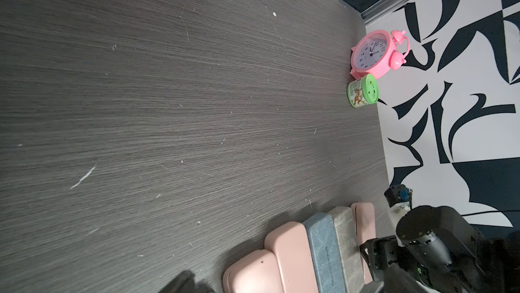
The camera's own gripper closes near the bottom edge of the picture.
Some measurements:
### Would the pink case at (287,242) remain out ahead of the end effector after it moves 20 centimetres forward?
No.

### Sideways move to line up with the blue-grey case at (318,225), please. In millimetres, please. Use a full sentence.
Seen from the wrist camera, the blue-grey case at (318,225) is offset from the fingertips by 53 millimetres to the right.

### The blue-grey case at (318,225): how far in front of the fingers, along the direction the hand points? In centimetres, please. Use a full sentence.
Looking down the gripper's axis, the fingertips are behind the blue-grey case at (318,225) by 21.1 centimetres.

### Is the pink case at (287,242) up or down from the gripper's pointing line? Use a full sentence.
In the tool frame, pointing straight at the pink case at (287,242) requires the gripper to move down.

